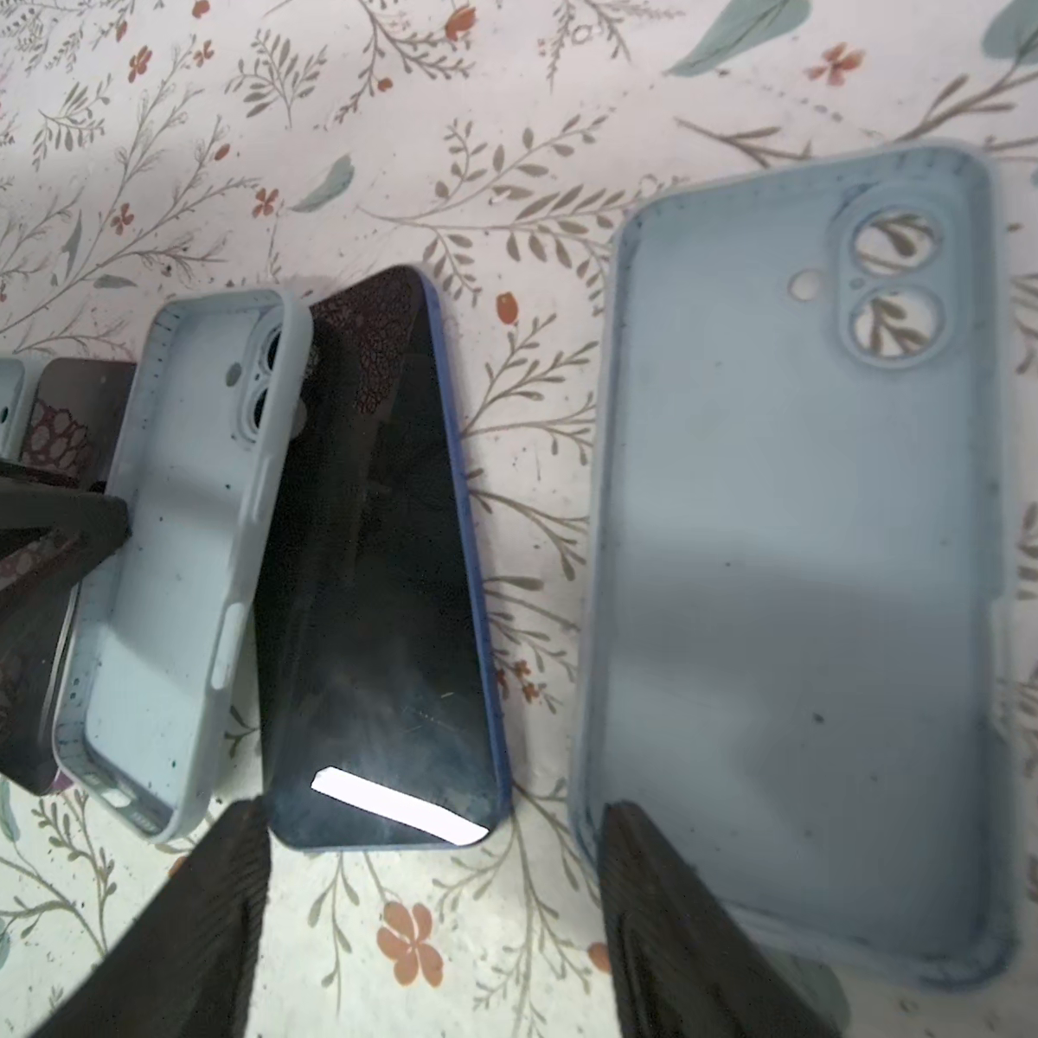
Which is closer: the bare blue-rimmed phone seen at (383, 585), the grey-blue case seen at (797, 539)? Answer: grey-blue case
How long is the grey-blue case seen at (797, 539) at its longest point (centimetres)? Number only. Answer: 15.7
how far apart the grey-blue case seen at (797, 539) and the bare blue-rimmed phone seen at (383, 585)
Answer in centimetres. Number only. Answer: 9.8
